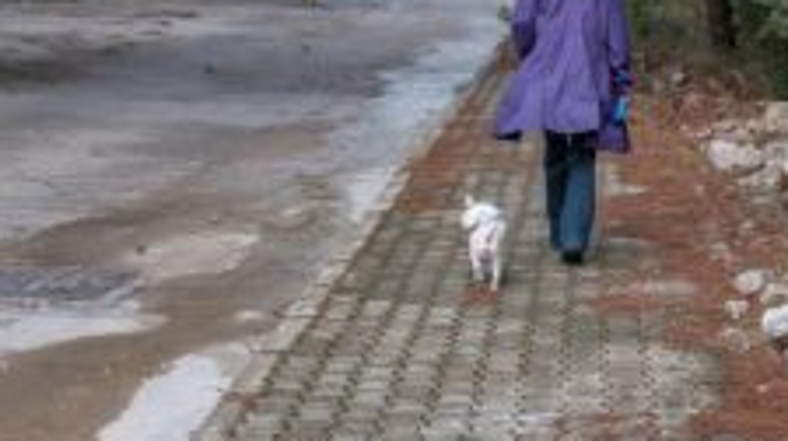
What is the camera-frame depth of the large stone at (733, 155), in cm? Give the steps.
Opposite edges: (704, 151), (763, 160)
Actual size parallel to the image plane ≈ 39.4 cm
Size in the image = sqrt((763 - 704)^2 + (160 - 151)^2) = 60 px
Focal length ≈ 1880 px
Distance = focal length * actual size / size in the image = 1880 * 39.4 / 60 = 1234.5 cm
